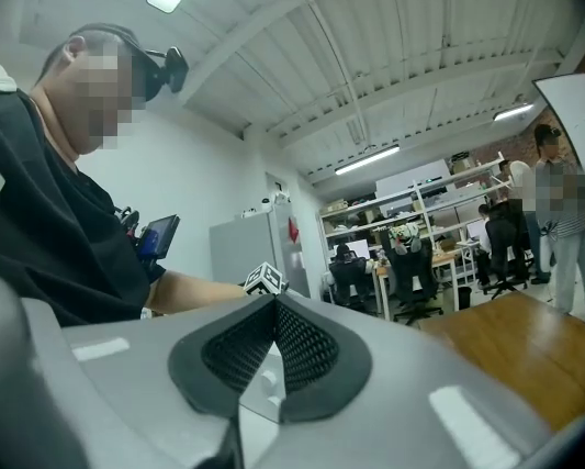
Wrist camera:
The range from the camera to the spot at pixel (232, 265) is 1.04 m.
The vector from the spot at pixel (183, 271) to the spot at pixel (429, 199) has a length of 4.87 m.
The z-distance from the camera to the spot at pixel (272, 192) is 1.74 m.
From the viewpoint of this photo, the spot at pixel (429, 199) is 3.41 m away.
